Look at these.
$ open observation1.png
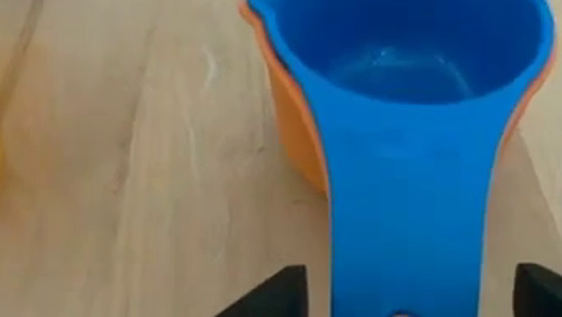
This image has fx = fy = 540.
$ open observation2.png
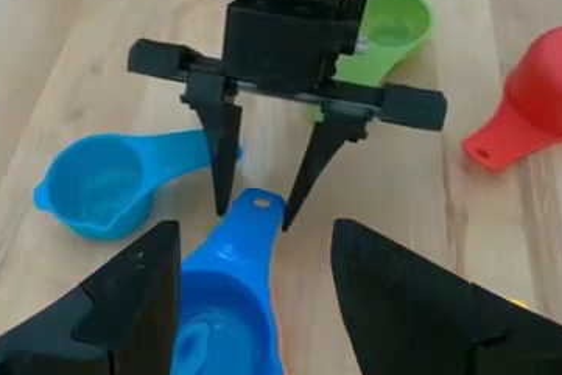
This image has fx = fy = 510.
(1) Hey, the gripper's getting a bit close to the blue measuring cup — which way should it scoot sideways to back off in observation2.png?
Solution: Right
